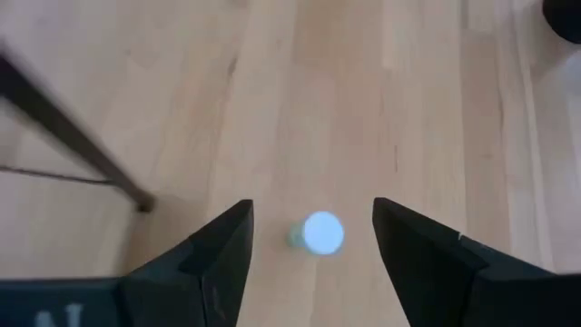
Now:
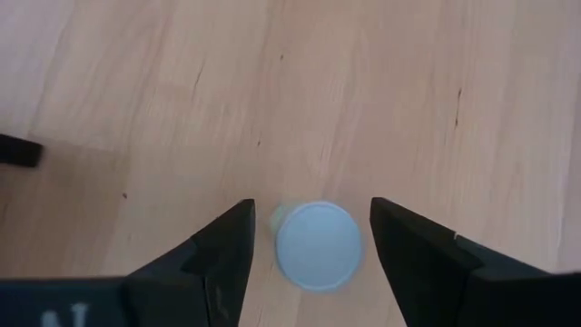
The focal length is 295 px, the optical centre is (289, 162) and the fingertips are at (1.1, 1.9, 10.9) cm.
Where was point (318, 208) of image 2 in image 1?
[320, 215]
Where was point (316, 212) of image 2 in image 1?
[319, 217]
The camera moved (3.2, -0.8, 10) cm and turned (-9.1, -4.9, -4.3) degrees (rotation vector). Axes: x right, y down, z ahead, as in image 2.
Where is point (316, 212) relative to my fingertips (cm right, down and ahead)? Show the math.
Same point in image 1: (319, 217)
Lens distortion: small
With the camera's turn undone = (319, 217) rotated by (9.1, 4.9, 4.3) degrees = (342, 173)
Parallax in y = 173 − 212 = -39 px
Pixels from centre = 173 − 162 = 11 px
Depth = (focal length × move down − pixels from centre × move ahead) ÷ parallax = (295 × (-0.8) − 11 × 10) ÷ (-39) = (-236 − 110) ÷ (-39) = -346 ÷ (-39) = 8.9 cm
Right of the camera = (x − centre x) × depth ÷ focal length = (316 − 289) × 8.9 ÷ 295 = 0.8 cm
Down from the camera = (y − centre y) × depth ÷ focal length = (212 − 162) × 8.9 ÷ 295 = 1.5 cm
Offset = (right, down, depth) − fingertips = (0.8, 1.5, 8.9) − (1.1, 1.9, 10.9) = (-0.3, -0.4, -2.0) cm
Is that point where the fingertips would close? maybe
